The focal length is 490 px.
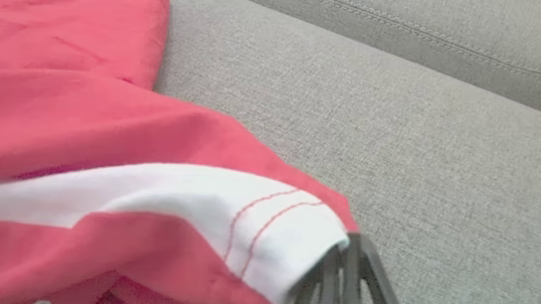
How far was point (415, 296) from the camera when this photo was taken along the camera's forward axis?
16.4cm

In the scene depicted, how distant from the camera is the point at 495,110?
296 mm

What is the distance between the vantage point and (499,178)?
0.23 m

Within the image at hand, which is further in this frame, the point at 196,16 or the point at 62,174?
the point at 196,16

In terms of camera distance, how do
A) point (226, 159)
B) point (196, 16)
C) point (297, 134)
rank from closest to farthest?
point (226, 159) < point (297, 134) < point (196, 16)

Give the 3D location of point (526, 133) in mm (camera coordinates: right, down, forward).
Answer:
(150, -12, 274)

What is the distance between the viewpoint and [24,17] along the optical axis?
23.4cm

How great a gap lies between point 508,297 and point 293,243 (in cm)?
11.9

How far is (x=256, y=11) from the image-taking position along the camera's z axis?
0.35m

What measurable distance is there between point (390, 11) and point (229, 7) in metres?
0.20

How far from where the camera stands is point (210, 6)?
339mm

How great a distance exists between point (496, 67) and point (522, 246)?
1.013 feet

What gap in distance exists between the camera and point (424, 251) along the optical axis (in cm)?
18.0

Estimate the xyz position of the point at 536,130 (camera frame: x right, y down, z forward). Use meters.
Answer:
(0.161, -0.014, 0.284)

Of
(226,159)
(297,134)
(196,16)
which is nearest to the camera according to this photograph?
(226,159)

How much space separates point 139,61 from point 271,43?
10.8 centimetres

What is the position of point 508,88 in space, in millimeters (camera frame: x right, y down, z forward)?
(226, -61, 453)

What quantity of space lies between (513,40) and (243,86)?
33.1 centimetres

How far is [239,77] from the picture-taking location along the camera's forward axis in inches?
10.34

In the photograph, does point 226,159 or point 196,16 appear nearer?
point 226,159

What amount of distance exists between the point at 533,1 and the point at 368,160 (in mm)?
417

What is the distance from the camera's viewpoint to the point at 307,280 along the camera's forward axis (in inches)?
3.42
